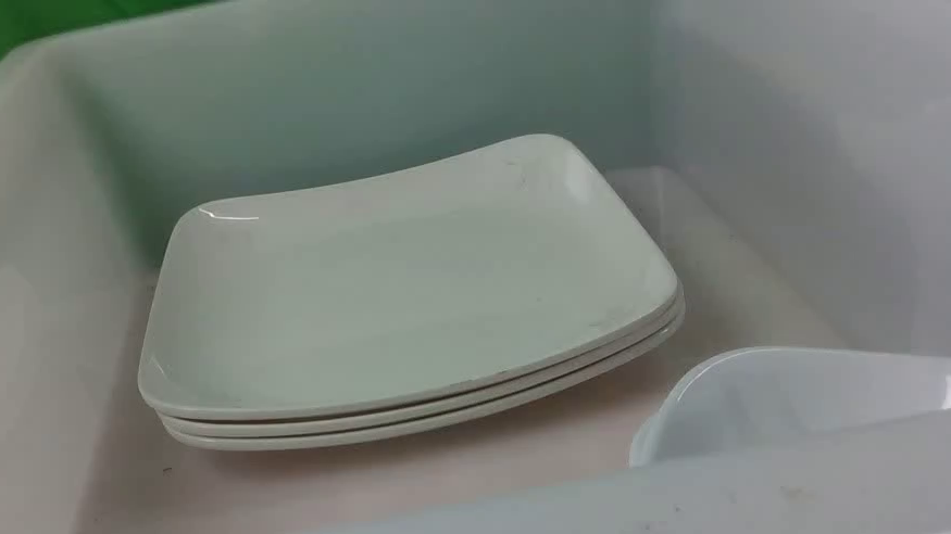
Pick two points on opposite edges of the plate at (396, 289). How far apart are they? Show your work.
True size ≈ 22.5 cm
Opposite edges: (144, 338), (644, 232)
Size in pixels = √((644 - 144)² + (338 - 232)²) = 511 px
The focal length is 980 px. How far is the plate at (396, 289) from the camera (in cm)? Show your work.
Depth = focal length × true size / size in pixels = 980 × 22.5 / 511 = 43.2 cm
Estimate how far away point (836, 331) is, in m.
0.42
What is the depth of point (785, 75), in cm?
43.3
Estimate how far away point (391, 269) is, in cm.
49.4
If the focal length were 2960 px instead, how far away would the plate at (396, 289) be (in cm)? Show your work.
Depth = focal length × true size / size in pixels = 2960 × 22.5 / 511 = 130.3 cm
